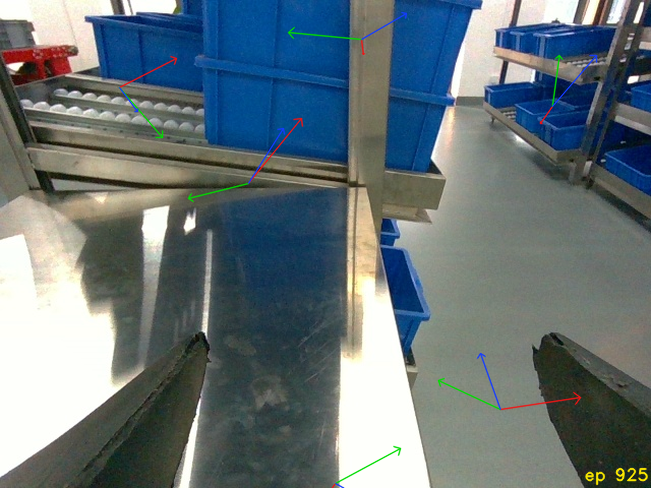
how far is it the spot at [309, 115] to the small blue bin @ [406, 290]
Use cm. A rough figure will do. approx 65 cm
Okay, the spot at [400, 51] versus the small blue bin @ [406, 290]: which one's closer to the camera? The spot at [400, 51] is closer.
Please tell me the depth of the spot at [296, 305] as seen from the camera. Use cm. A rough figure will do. Roughly 45 cm from the viewpoint.
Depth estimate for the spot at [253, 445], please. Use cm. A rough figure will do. About 30 cm from the camera.
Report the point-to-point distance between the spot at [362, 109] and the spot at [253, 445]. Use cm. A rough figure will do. Somewhere around 55 cm.
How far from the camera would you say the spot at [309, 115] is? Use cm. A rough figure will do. Its depth is about 78 cm.
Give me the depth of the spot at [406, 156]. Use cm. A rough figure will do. It's 81 cm away.
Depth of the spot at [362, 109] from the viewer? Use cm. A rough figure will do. The depth is 68 cm.
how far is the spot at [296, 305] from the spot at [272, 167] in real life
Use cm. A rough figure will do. Looks like 40 cm.
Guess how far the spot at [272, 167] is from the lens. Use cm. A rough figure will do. Somewhere near 78 cm.
